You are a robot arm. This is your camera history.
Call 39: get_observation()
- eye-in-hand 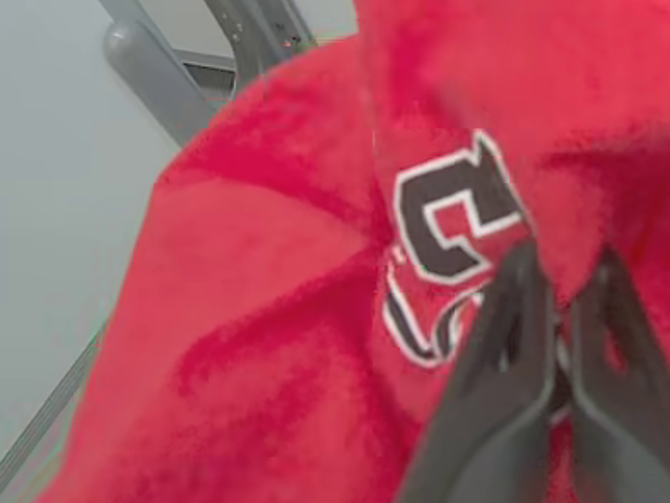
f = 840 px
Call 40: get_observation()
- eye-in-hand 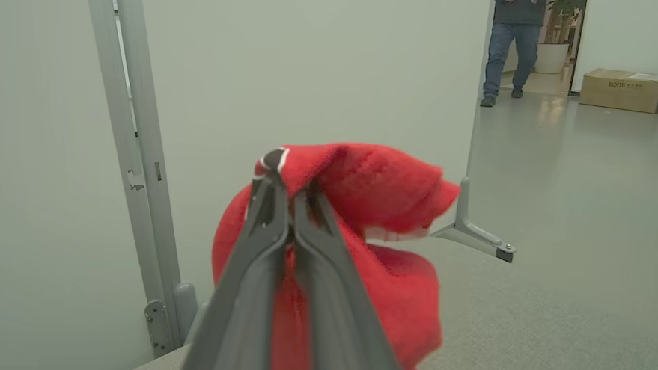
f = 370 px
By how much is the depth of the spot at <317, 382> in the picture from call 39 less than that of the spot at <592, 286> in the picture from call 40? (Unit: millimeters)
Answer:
1336 millimetres
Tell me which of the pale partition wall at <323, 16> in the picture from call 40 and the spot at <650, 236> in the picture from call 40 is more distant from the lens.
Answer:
The spot at <650, 236> in the picture from call 40
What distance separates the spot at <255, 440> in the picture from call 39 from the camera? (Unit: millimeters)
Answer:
140 millimetres
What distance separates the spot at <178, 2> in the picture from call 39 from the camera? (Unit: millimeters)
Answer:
725 millimetres
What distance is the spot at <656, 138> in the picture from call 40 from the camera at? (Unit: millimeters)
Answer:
3204 millimetres
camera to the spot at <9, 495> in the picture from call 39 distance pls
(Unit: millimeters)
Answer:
669 millimetres
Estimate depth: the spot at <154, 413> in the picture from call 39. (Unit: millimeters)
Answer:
134 millimetres
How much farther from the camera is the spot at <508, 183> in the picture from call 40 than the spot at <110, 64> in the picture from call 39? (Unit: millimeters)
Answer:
1606 millimetres
